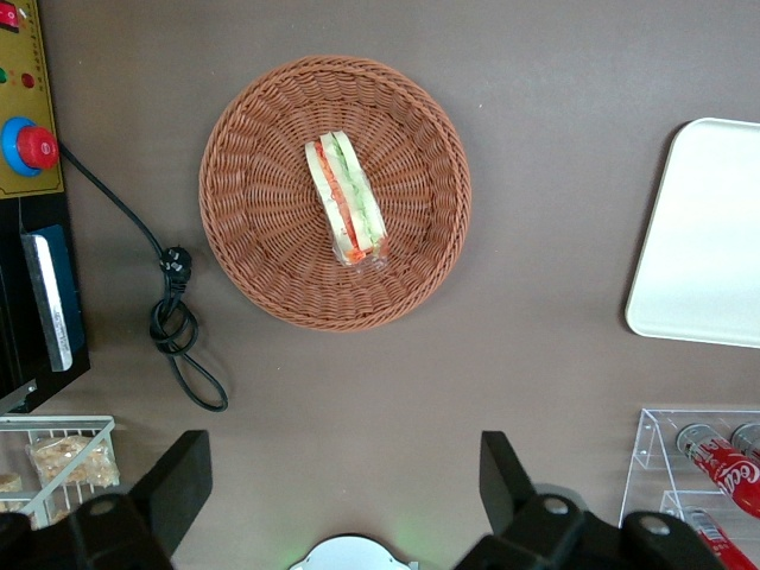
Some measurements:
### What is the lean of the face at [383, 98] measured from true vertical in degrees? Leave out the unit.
27

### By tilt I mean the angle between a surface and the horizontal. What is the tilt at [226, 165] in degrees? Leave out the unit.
60

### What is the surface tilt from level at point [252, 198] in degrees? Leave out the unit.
1

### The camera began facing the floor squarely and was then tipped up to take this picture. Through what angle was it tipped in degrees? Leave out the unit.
16

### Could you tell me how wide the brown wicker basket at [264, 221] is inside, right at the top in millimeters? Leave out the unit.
274

